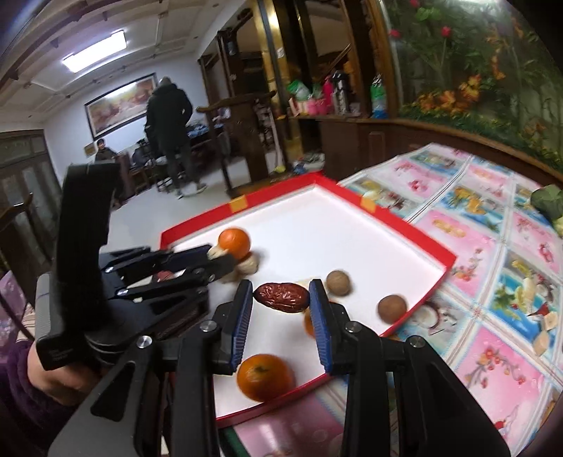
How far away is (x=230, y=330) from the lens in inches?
2.97

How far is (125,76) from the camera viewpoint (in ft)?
9.449

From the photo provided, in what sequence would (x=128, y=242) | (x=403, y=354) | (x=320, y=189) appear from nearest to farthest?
(x=403, y=354) → (x=320, y=189) → (x=128, y=242)

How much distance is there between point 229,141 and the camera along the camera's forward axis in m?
3.634

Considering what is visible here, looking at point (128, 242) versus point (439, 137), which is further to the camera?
point (128, 242)

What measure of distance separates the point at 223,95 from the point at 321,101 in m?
3.041

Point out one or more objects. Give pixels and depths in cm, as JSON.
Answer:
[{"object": "dark red date", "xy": [282, 297], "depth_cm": 11.2}, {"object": "red-rimmed white tray", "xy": [413, 232], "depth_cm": 20.3}]

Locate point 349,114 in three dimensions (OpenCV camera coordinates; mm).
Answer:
(545, -906, 1426)

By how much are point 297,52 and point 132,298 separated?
2284 millimetres

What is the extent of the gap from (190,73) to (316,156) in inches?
159.52

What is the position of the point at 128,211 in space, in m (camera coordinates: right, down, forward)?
(-2.326, -0.319, 2.772)

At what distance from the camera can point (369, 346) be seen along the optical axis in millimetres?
64

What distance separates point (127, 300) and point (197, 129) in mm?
3897

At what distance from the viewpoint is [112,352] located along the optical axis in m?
0.066

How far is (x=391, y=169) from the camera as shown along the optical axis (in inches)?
15.36

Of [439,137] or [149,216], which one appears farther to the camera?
[149,216]

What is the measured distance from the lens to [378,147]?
1292 mm

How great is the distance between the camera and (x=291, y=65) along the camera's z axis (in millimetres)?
1589
